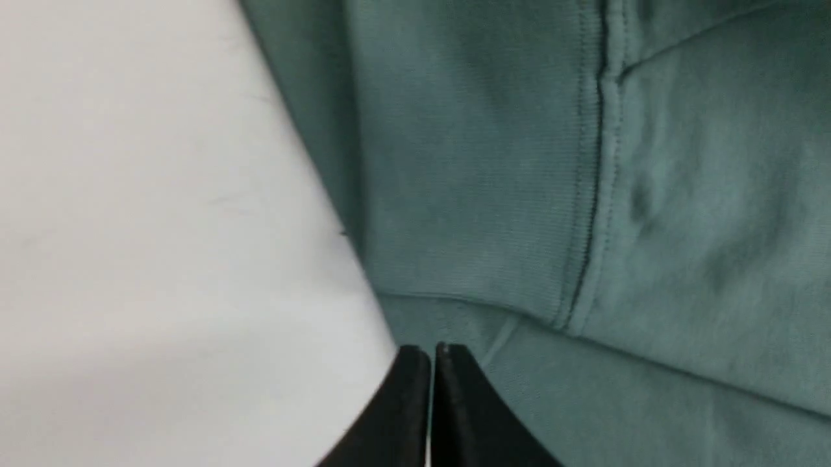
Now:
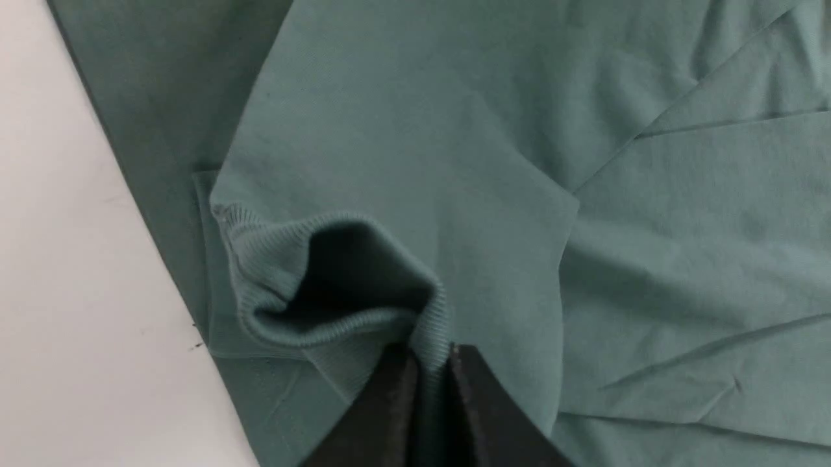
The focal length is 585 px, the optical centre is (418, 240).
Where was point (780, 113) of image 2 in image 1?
out of view
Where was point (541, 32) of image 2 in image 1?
out of view
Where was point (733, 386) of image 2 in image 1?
out of view
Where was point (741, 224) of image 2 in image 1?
out of view
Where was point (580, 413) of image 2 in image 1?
out of view
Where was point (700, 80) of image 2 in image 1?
out of view
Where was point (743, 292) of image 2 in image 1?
out of view
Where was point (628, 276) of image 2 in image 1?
out of view
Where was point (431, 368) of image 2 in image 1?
on the gripper
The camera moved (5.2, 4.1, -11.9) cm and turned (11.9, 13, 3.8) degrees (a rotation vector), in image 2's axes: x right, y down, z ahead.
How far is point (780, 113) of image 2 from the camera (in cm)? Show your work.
In image 1: out of view, so can't triangulate
Estimated depth: about 26.9 cm
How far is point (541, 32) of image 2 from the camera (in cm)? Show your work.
In image 1: out of view, so can't triangulate
Estimated depth: about 24.8 cm
